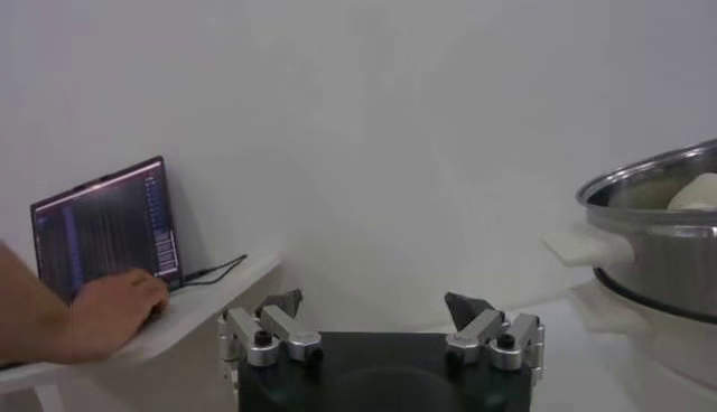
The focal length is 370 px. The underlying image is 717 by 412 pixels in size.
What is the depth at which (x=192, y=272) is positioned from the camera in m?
0.750

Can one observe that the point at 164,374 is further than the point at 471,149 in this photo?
Yes

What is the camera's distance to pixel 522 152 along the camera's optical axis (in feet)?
1.957

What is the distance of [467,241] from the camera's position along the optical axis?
2.073 ft

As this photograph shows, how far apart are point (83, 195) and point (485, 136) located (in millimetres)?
797

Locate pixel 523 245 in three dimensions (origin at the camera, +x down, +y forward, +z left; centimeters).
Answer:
(6.4, 61.3, -27.3)

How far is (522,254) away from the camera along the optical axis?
61.5 cm

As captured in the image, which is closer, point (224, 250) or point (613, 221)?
point (613, 221)

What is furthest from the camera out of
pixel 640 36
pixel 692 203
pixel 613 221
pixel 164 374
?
pixel 164 374

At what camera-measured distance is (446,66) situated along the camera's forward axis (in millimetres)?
607

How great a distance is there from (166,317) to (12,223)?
0.670m

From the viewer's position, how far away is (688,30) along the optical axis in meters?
0.524

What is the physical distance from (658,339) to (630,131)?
0.401 metres

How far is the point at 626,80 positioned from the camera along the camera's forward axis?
55.1 cm

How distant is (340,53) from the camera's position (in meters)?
0.642

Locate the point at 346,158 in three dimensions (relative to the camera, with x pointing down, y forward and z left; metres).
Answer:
(-0.088, 0.659, 0.024)

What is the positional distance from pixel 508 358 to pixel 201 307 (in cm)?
42.0

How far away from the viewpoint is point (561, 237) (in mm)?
326

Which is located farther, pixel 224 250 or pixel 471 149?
pixel 224 250

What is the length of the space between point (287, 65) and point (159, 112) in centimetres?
28.4

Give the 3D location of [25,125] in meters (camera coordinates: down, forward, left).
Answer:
(-0.179, 0.802, 0.736)

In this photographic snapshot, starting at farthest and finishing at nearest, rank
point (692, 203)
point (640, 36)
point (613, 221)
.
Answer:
1. point (640, 36)
2. point (692, 203)
3. point (613, 221)

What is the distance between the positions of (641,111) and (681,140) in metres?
0.070
